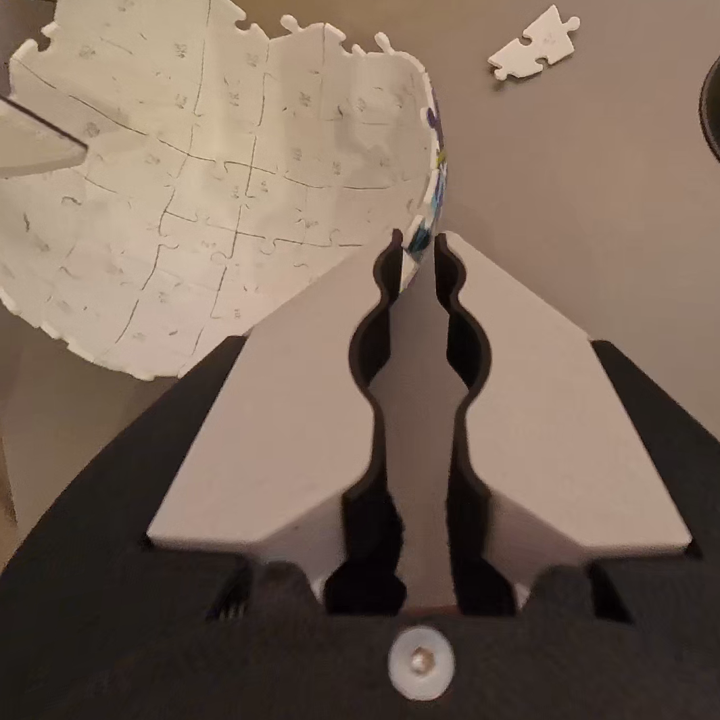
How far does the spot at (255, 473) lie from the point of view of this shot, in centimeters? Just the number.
7.6

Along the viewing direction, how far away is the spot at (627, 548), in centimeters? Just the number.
6.4

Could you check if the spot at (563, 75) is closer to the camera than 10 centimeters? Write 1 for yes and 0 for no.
0

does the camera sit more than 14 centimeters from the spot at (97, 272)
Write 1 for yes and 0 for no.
1

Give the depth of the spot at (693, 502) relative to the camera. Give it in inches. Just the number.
2.6

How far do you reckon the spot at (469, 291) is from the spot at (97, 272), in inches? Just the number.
5.2

